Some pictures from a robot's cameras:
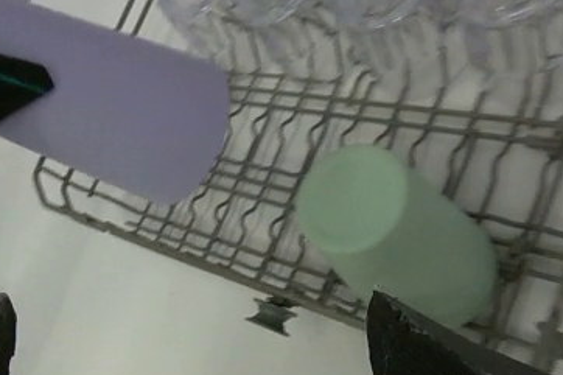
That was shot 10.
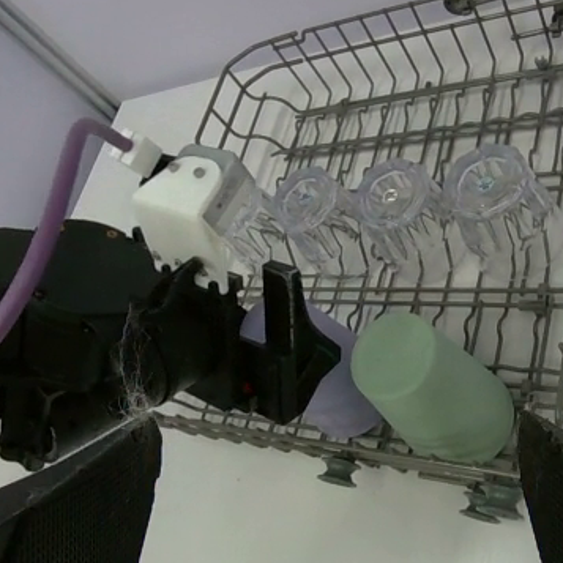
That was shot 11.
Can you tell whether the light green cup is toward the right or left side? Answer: Right.
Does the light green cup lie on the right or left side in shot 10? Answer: Right.
